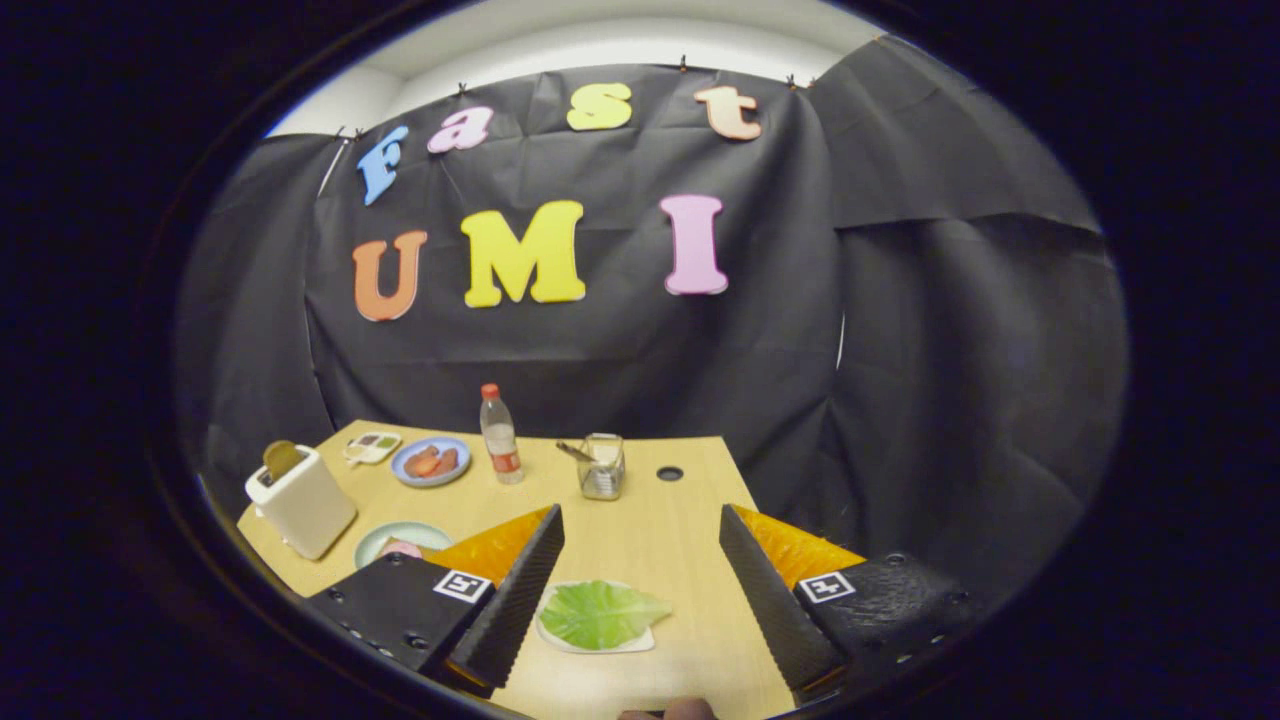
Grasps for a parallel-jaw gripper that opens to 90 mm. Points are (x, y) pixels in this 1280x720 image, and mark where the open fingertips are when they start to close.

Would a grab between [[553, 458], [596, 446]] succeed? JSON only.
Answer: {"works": true}

